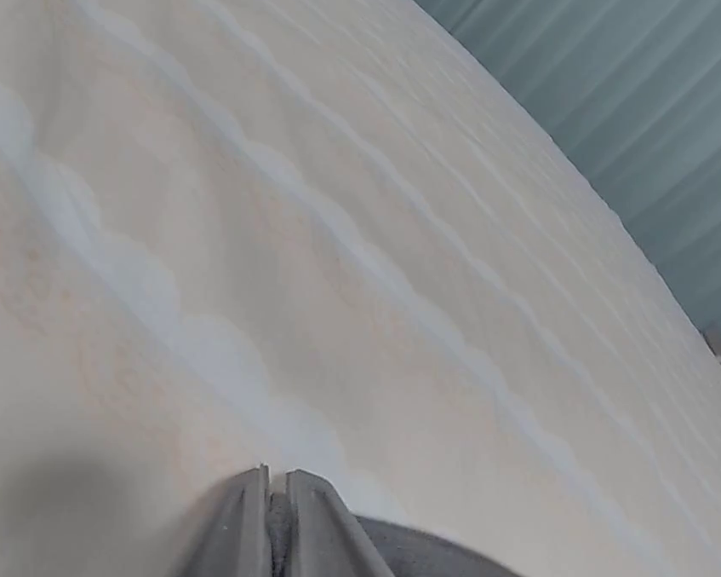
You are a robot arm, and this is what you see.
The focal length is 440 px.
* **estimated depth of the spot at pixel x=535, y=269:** 28.9 cm
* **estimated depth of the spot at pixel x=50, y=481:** 6.1 cm
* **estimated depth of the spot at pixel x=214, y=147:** 13.7 cm
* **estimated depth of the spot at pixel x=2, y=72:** 9.1 cm
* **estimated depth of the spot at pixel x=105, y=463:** 7.0 cm
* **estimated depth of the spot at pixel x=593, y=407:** 23.9 cm
